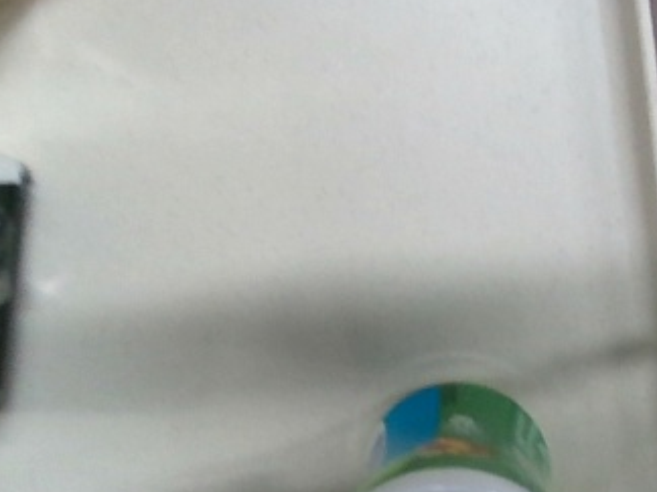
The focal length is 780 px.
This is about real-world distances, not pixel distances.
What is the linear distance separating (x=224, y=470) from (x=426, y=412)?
69 millimetres

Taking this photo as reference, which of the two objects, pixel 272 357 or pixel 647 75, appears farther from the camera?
pixel 272 357

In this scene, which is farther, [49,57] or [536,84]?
[49,57]

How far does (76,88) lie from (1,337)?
7.1 centimetres

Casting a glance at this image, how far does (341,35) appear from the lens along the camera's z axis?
0.206 m

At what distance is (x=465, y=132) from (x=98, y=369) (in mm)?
122

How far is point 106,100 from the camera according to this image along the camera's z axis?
0.718 ft

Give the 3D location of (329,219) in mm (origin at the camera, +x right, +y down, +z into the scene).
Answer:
(1, -7, 212)

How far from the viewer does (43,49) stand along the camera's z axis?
220mm

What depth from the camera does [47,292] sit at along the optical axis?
0.228 metres

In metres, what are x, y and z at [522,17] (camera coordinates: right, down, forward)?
(0.049, -0.058, 0.197)

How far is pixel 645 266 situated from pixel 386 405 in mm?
80

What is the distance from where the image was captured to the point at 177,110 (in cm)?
21.6

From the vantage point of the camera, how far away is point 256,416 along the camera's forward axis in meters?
0.222

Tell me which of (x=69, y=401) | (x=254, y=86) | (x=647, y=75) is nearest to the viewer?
(x=647, y=75)

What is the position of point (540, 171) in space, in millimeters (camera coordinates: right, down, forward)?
(55, -20, 201)

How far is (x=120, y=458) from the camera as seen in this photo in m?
0.231

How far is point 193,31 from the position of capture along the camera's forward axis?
8.36 inches

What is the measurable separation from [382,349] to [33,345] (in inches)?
3.90

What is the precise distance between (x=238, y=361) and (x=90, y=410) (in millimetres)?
46

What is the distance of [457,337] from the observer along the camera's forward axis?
0.687 ft

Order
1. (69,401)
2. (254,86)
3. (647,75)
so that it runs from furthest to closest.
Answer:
(69,401)
(254,86)
(647,75)
